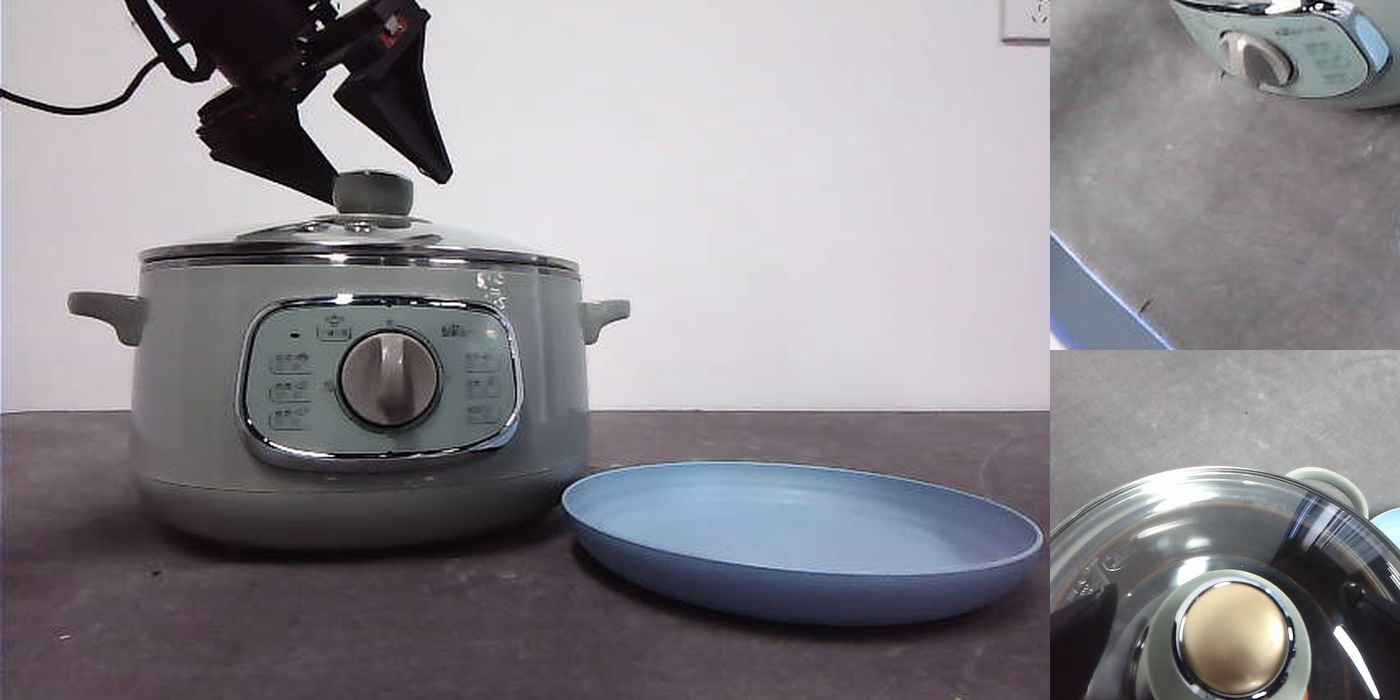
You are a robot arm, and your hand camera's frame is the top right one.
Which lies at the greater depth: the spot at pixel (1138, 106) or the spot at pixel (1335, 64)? spot at pixel (1138, 106)
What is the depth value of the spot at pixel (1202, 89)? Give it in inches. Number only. 20
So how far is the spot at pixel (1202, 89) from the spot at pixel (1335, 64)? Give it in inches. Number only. 7
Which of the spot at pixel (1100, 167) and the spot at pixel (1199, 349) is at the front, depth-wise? spot at pixel (1199, 349)
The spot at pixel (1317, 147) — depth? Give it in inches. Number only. 18
